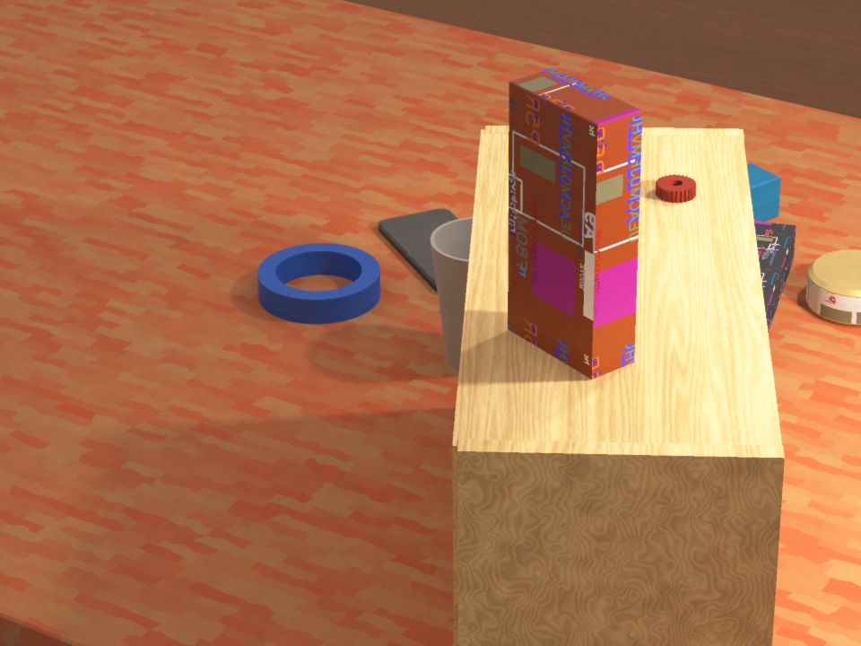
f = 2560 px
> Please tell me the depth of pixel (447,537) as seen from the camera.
That's 1.91 meters.
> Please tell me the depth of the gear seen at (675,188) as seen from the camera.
That's 1.84 meters.
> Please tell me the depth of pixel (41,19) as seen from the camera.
That's 2.83 meters.
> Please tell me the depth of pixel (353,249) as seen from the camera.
That's 2.28 meters.
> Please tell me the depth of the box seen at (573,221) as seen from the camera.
That's 1.58 meters.
